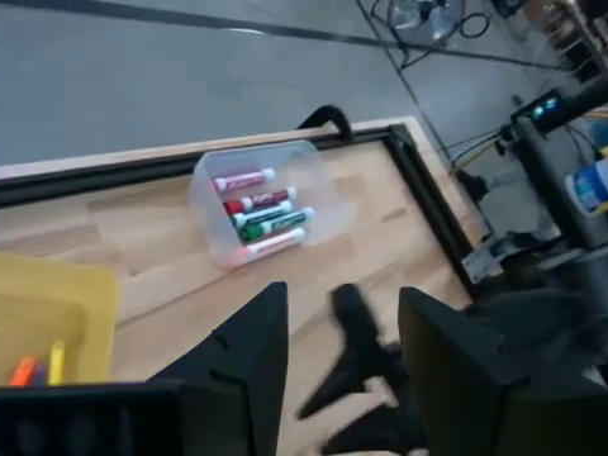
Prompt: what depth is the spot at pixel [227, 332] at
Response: 3.0 in

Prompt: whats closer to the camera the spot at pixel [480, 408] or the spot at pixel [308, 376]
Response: the spot at pixel [480, 408]

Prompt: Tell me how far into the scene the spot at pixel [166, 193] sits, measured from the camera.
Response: 18.5 in

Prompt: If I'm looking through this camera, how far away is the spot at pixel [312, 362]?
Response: 19.4 in

